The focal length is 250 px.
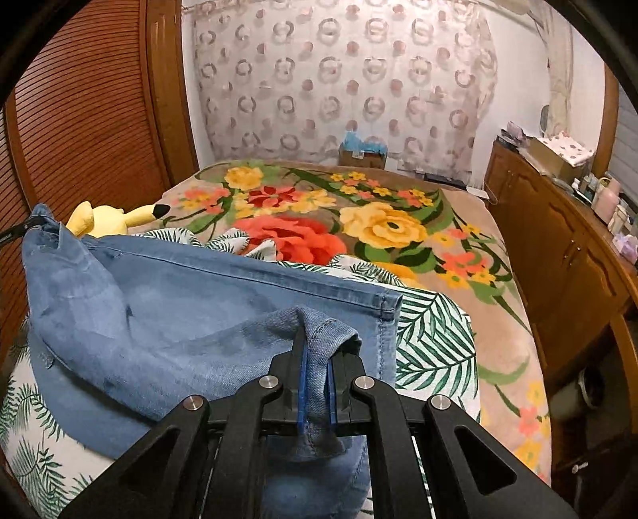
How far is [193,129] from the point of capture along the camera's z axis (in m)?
1.683

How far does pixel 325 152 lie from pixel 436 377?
73.73 inches

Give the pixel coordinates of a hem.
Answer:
(389, 308)

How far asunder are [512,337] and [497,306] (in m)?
0.105

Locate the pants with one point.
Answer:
[180, 311]

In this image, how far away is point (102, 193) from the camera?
0.672 meters

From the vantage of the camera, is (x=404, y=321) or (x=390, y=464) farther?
(x=404, y=321)

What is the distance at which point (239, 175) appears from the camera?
3.506ft

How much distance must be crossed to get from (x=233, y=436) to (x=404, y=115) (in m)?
1.935

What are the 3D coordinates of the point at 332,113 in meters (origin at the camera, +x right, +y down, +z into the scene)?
(0.158, -1.183, 1.529)

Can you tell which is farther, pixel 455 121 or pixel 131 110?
pixel 455 121

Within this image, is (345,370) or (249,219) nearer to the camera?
(345,370)

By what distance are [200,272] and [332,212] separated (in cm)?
66.7

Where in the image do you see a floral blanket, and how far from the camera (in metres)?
(379, 228), 0.777 metres

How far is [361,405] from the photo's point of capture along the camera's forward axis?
0.074 metres

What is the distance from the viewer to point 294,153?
1.790 meters

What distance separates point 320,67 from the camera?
4.227ft

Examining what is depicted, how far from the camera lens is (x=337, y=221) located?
31.44 inches

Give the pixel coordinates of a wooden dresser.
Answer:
(558,248)

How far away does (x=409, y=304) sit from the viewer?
24.5cm

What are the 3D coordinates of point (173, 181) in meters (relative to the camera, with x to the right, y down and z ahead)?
(-0.705, -0.497, 1.079)
